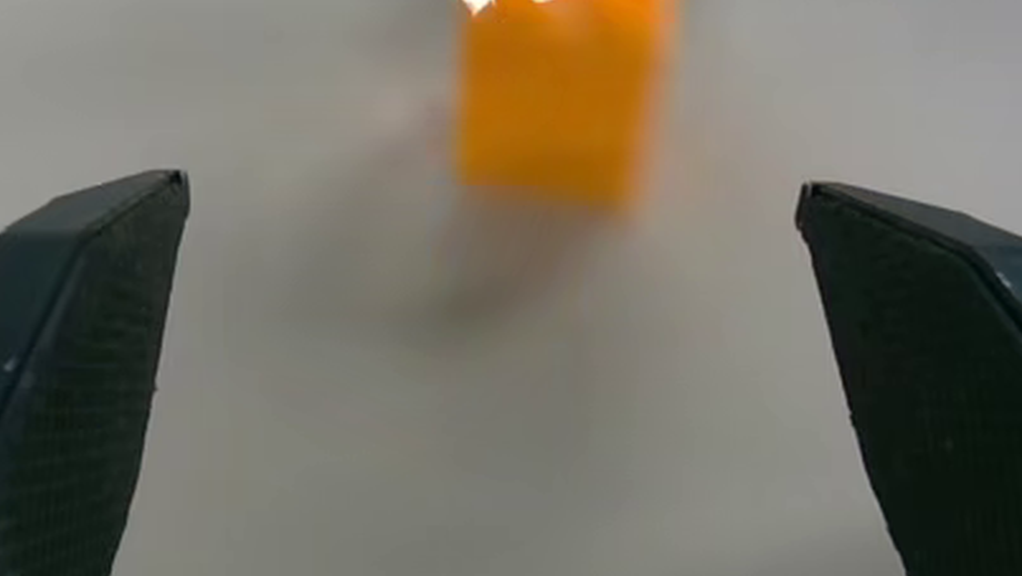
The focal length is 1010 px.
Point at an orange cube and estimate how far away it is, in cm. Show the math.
Location: (569, 3)
Edges: (463, 33), (664, 58)
Apparent size = sqrt((664 - 463)^2 + (58 - 33)^2) = 203 px
Actual size: about 3.3 cm
Distance from the camera = focal length * actual size / apparent size = 1010 * 3.3 / 203 = 16.4 cm
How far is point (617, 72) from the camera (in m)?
0.16
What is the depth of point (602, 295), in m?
0.16
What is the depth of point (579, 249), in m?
0.16
